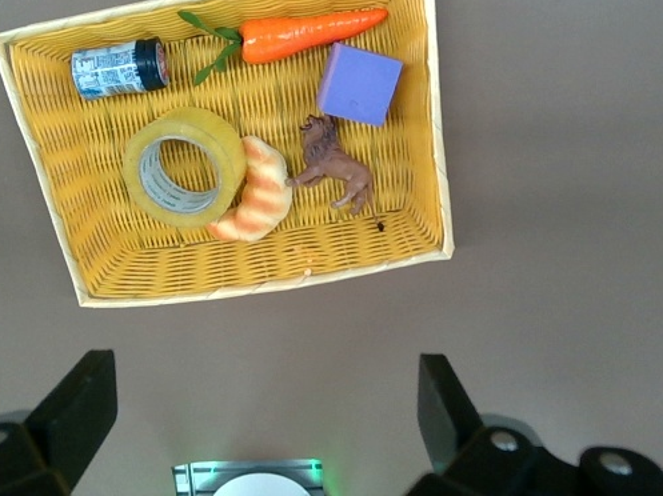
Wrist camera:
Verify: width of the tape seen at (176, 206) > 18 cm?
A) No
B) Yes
A)
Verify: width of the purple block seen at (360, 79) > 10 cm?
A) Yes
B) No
B)
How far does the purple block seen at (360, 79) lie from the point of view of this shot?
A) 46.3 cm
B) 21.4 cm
A)
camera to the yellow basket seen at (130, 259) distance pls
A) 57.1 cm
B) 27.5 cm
A)
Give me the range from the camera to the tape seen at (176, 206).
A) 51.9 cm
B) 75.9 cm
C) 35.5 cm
A)
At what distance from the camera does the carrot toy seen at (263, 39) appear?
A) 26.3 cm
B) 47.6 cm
B)
